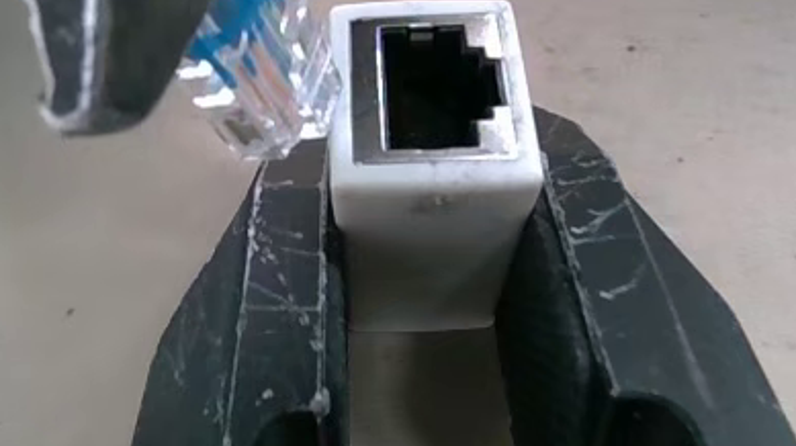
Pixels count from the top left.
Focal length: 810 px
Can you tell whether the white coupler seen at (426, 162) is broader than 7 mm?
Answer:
Yes.
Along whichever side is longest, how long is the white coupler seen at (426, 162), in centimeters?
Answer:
About 3.4 cm.
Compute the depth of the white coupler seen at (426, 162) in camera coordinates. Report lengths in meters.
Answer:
About 0.068 m.
